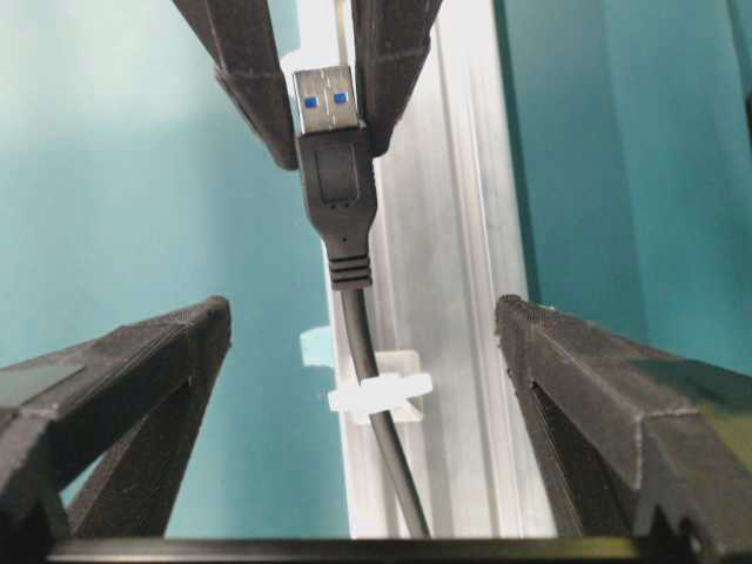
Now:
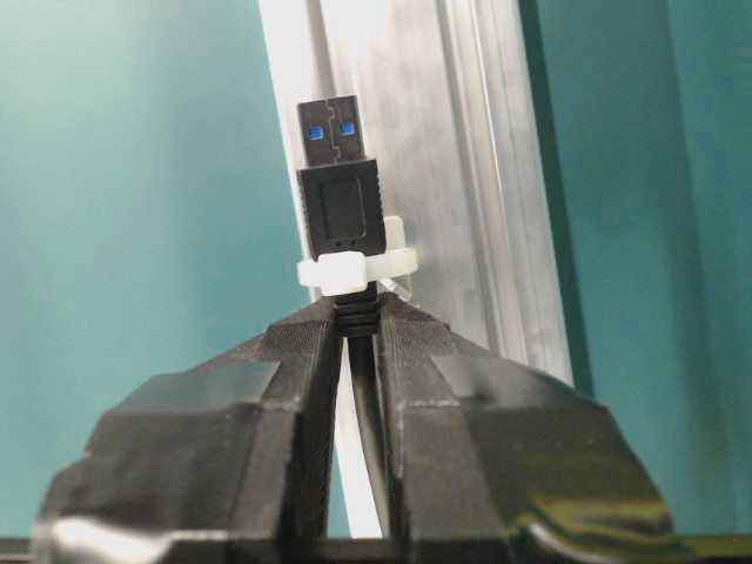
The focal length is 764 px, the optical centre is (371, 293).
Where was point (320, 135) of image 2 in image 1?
moved
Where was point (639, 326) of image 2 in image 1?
[555, 50]
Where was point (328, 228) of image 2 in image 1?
moved
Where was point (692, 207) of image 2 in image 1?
out of view
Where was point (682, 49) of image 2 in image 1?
out of view
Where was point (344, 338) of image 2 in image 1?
moved
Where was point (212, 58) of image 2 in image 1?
out of view
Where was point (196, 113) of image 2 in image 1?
out of view
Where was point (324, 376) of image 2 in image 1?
on the gripper
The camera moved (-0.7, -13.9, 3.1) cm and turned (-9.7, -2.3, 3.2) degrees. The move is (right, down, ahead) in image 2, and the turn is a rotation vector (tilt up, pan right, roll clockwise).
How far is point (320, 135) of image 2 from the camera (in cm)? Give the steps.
Same point in image 1: it moved, so can't triangulate
Depth by eye ≈ 13.5 cm
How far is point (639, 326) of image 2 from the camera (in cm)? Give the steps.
Same point in image 1: (555, 50)
Lens distortion: small
Corrected for the turn = (555, 50) rotated by (9.7, 2.3, -3.2) degrees = (584, -118)
Disparity in y = -118 − 326 = -444 px
Pixels from centre = -118 − 293 = -411 px
Depth = (focal length × move down − pixels from centre × move ahead) / disparity = (764 × (-13.9) − (-411) × 3.1) / (-444) = (-10619.6 − (-1274.1)) / (-444) = -9345.5 / (-444) = 21.0 cm
